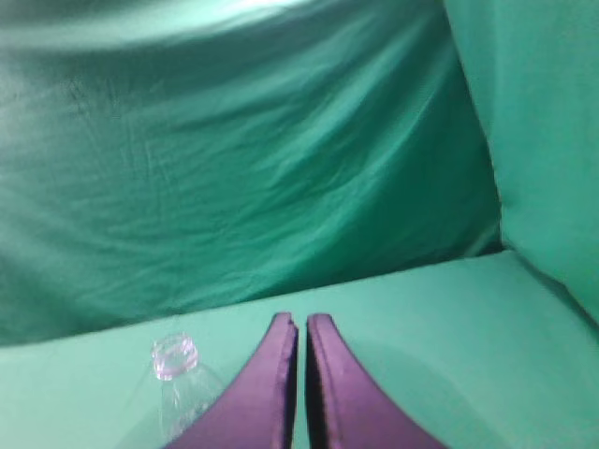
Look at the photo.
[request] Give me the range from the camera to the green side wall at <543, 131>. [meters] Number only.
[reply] 0.461
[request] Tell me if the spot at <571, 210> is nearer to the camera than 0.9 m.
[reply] Yep.
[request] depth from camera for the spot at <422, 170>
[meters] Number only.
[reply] 0.683
